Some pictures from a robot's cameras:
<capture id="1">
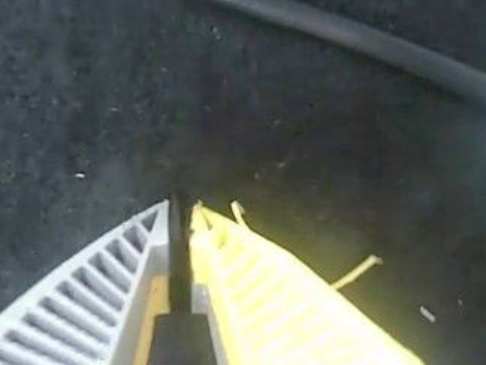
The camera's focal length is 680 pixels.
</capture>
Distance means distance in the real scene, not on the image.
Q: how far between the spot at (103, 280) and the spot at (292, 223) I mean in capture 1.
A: roughly 36 millimetres
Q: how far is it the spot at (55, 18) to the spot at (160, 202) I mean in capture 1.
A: roughly 37 millimetres
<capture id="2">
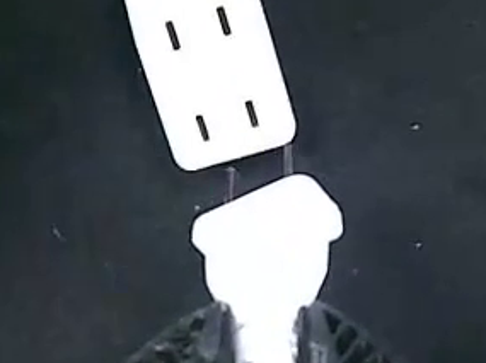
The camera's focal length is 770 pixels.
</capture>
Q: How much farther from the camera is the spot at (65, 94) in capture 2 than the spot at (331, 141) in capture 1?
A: 83 millimetres
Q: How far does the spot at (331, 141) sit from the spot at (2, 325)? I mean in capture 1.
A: roughly 59 millimetres
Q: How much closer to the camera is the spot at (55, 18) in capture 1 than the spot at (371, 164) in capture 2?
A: 90 millimetres
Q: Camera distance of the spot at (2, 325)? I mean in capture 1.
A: roughly 93 millimetres
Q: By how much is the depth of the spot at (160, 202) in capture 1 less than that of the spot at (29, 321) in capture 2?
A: 96 millimetres
